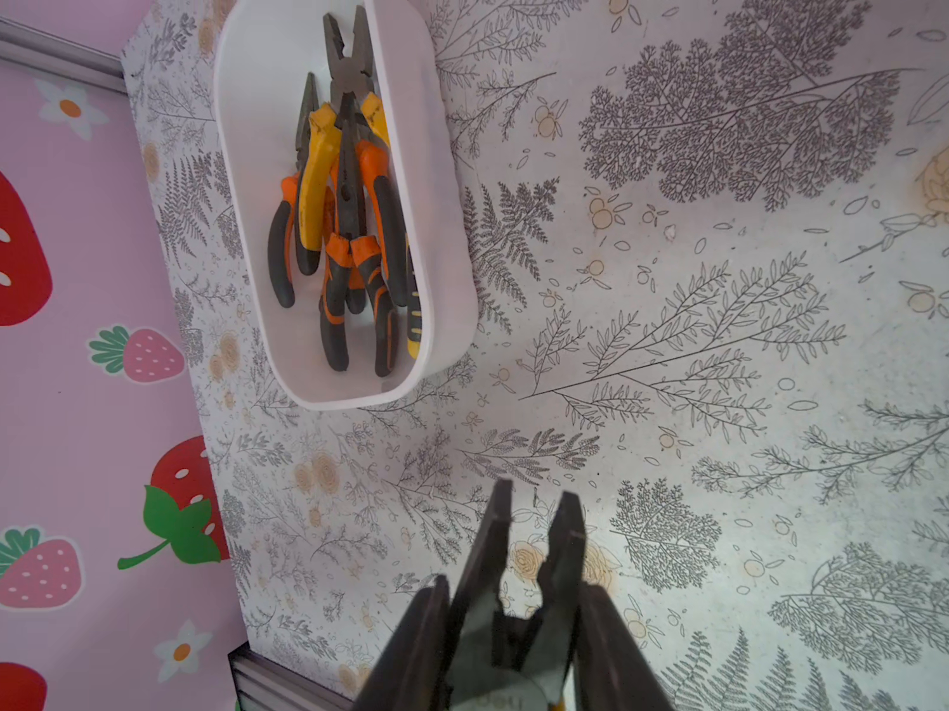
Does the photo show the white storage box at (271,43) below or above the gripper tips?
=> Above
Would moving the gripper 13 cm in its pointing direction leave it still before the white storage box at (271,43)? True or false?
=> True
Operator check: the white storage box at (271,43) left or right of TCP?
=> Left
